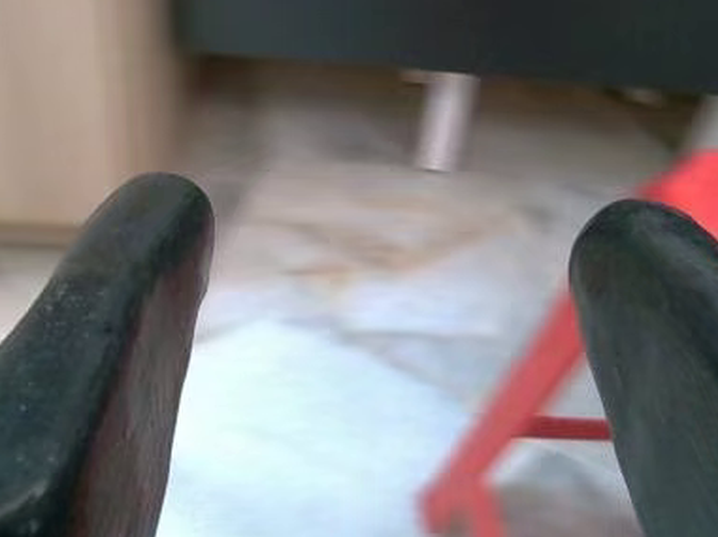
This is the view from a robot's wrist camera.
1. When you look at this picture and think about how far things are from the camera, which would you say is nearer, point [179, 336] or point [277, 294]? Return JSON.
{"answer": "point [179, 336]"}
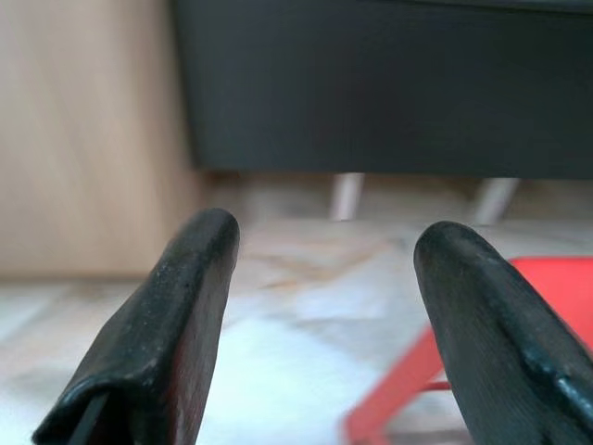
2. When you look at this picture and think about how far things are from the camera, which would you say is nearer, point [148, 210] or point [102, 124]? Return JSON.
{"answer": "point [102, 124]"}
